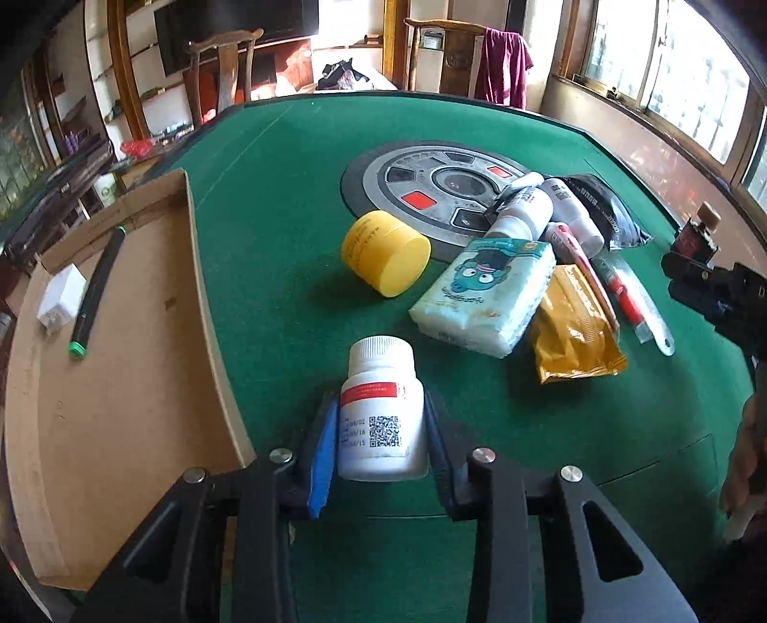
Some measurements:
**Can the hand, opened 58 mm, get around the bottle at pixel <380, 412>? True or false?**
true

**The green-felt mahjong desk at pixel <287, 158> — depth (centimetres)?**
About 28.0 cm.

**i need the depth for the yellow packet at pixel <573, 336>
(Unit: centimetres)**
It's about 13.1 cm away.

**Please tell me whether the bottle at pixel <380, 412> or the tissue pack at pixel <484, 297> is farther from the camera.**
The tissue pack lies farther out.

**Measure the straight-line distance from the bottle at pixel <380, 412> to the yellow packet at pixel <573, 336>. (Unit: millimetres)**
~108 mm

